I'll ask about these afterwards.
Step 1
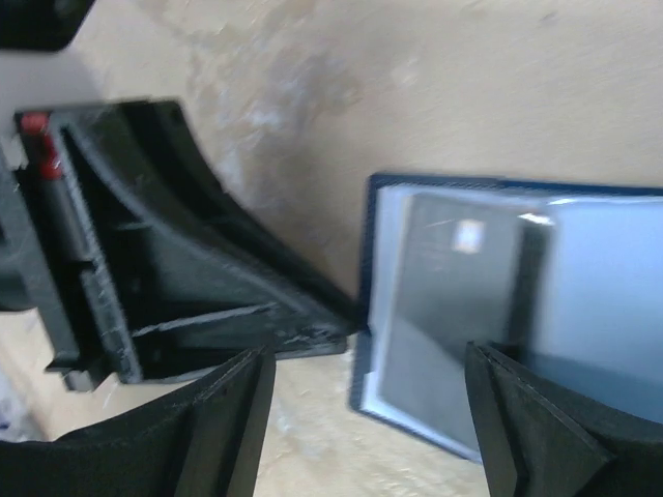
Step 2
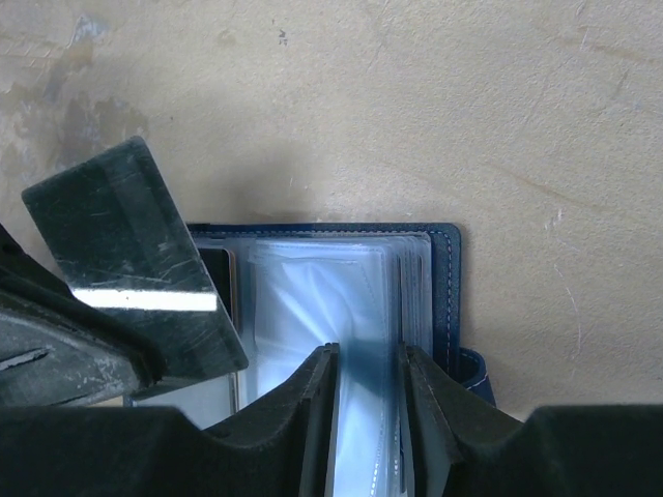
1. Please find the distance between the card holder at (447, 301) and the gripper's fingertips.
I estimate 3.4 cm.
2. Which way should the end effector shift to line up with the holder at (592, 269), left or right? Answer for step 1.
Confirmed: right.
